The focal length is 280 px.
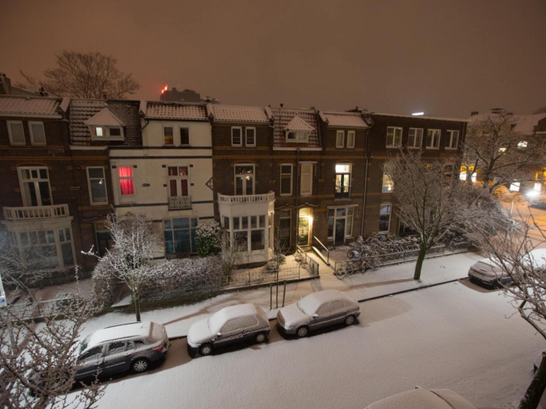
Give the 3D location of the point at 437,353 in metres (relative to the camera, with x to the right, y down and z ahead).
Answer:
(6.71, 6.07, 11.32)

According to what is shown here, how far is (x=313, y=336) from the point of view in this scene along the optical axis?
12.6 m

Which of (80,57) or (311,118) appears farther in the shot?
(80,57)

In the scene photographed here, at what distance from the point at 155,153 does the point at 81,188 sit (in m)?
4.73

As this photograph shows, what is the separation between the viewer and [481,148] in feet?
102

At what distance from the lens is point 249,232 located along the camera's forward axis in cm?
1917

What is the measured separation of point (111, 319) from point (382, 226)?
804 inches

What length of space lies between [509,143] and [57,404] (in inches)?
1193

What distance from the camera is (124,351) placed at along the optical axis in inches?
416

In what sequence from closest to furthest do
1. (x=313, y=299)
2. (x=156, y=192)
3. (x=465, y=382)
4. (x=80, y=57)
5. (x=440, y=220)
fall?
(x=465, y=382)
(x=313, y=299)
(x=440, y=220)
(x=156, y=192)
(x=80, y=57)

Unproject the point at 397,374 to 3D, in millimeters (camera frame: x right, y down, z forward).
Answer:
(4597, 6254, 10300)

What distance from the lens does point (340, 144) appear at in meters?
22.0

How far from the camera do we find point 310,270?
18.2m

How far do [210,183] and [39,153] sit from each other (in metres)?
9.58

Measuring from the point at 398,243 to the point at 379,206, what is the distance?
13.0 feet

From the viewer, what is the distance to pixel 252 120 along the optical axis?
19380 millimetres

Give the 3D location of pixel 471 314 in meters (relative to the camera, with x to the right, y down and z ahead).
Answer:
(10.09, 5.58, 14.04)

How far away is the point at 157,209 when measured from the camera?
18833 mm

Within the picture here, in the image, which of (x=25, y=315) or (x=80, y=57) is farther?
(x=80, y=57)

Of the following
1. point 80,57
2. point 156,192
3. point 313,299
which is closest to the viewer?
point 313,299

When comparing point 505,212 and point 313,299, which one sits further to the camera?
point 505,212

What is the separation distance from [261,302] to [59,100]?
16.9m

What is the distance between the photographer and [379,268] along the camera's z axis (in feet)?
62.4
